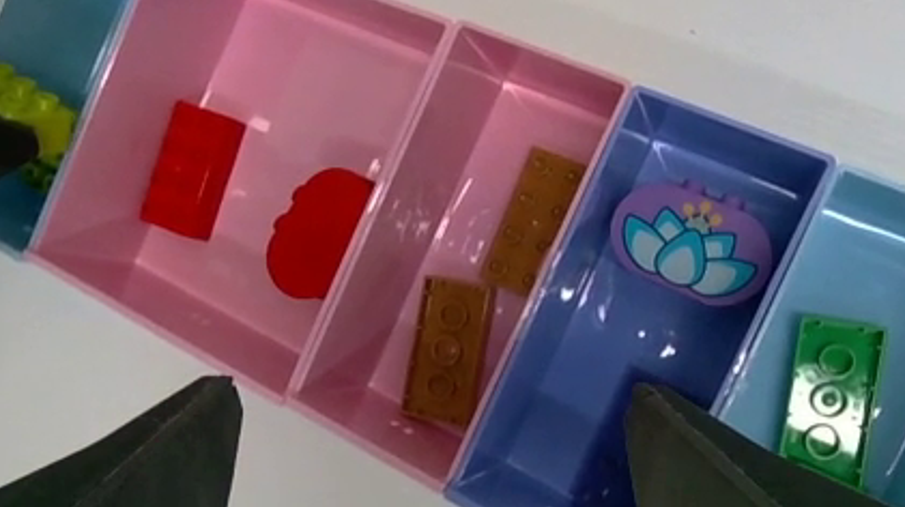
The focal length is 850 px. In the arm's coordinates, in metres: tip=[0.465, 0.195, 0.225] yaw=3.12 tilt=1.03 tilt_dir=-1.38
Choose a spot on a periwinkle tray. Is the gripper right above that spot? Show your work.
Periwinkle tray: at (598, 402)
Where the gripper would land: (602, 399)
Error right in the picture ≈ -0.001 m
Error up in the picture ≈ -0.001 m
Picture right, in the arm's axes = (cos(yaw), sin(yaw)) = (cos(3.12), sin(3.12)) = (-1.000, 0.022)
Picture up, in the arm's axes = (-sin(yaw), cos(yaw)) = (-0.022, -1.000)
Move = error right * picture right + error up * picture up = -0.001 * (-1.000, 0.022) + (-0.001) * (-0.022, -1.000) = (0.001, 0.001) m
New position = tip + move = (0.465, 0.195) + (0.001, 0.001) = (0.466, 0.196) m
Length of the move = sqrt(0.001^2 + 0.001^2) = 0.001 m
Lined up (within 0.02 m)? 0.001 < 0.02, so yes
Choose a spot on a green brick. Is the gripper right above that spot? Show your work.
Green brick: at (835, 383)
Where the gripper would land: (602, 399)
Error right in the picture ≈ 0.093 m
Error up in the picture ≈ 0.006 m
Picture right, in the arm's axes = (cos(yaw), sin(yaw)) = (cos(3.12), sin(3.12)) = (-1.000, 0.022)
Picture up, in the arm's axes = (-sin(yaw), cos(yaw)) = (-0.022, -1.000)
Move = error right * picture right + error up * picture up = 0.093 * (-1.000, 0.022) + 0.006 * (-0.022, -1.000) = (-0.093, -0.004) m
New position = tip + move = (0.465, 0.195) + (-0.093, -0.004) = (0.372, 0.191) m
Length of the move = sqrt((-0.093)^2 + (-0.004)^2) = 0.093 m
Lined up (within 0.02 m)? 0.093 >= 0.02, so no
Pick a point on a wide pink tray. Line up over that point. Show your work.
Wide pink tray: at (276, 35)
Where the gripper would land: (602, 399)
Error right in the picture ≈ -0.157 m
Error up in the picture ≈ 0.185 m
Picture right, in the arm's axes = (cos(yaw), sin(yaw)) = (cos(3.12), sin(3.12)) = (-1.000, 0.022)
Picture up, in the arm's axes = (-sin(yaw), cos(yaw)) = (-0.022, -1.000)
Move = error right * picture right + error up * picture up = -0.157 * (-1.000, 0.022) + 0.185 * (-0.022, -1.000) = (0.153, -0.188) m
New position = tip + move = (0.465, 0.195) + (0.153, -0.188) = (0.618, 0.007) m
Length of the move = sqrt(0.153^2 + (-0.188)^2) = 0.242 m
Lined up to begin with (within 0.02 m)? 0.242 >= 0.02, so no
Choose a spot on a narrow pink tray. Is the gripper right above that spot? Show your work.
Narrow pink tray: at (480, 110)
Where the gripper would land: (602, 399)
Error right in the picture ≈ -0.047 m
Error up in the picture ≈ 0.128 m
Picture right, in the arm's axes = (cos(yaw), sin(yaw)) = (cos(3.12), sin(3.12)) = (-1.000, 0.022)
Picture up, in the arm's axes = (-sin(yaw), cos(yaw)) = (-0.022, -1.000)
Move = error right * picture right + error up * picture up = -0.047 * (-1.000, 0.022) + 0.128 * (-0.022, -1.000) = (0.044, -0.129) m
New position = tip + move = (0.465, 0.195) + (0.044, -0.129) = (0.509, 0.066) m
Length of the move = sqrt(0.044^2 + (-0.129)^2) = 0.136 m
Lined up (within 0.02 m)? 0.136 >= 0.02, so no
